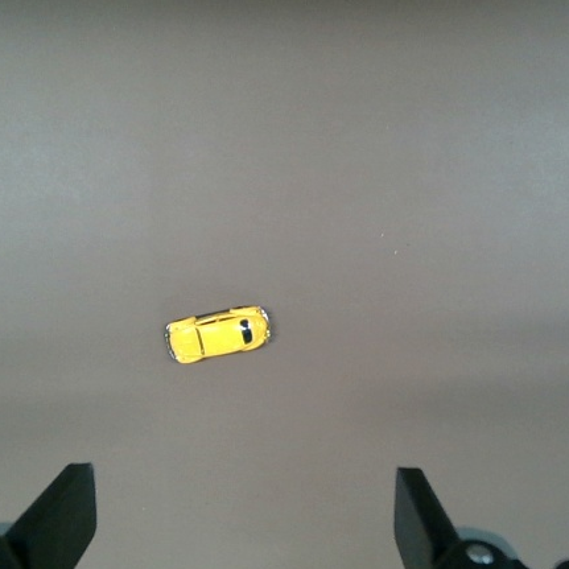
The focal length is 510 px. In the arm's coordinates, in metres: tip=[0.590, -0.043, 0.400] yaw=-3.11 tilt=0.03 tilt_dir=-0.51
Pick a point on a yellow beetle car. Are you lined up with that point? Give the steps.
Yellow beetle car: pixel (240, 329)
Spot straight below the gripper: (278, 310)
Error right in the picture ≈ -0.038 m
Error up in the picture ≈ -0.015 m
Picture right, in the arm's axes = (cos(yaw), sin(yaw)) = (cos(-3.11), sin(-3.11)) = (-1.000, -0.032)
Picture up, in the arm's axes = (-sin(yaw), cos(yaw)) = (0.032, -1.000)
Move = error right × picture right + error up × picture up = -0.038 × (-1.000, -0.032) + (-0.015) × (0.032, -1.000) = (0.038, 0.016) m
Goal = tip + move = (0.590, -0.043) + (0.038, 0.016) = (0.628, -0.027) m
Distance to move = √(0.038² + 0.016²) = 0.041 m
Lined up (within 0.02 m)? 0.041 ≥ 0.02, so no
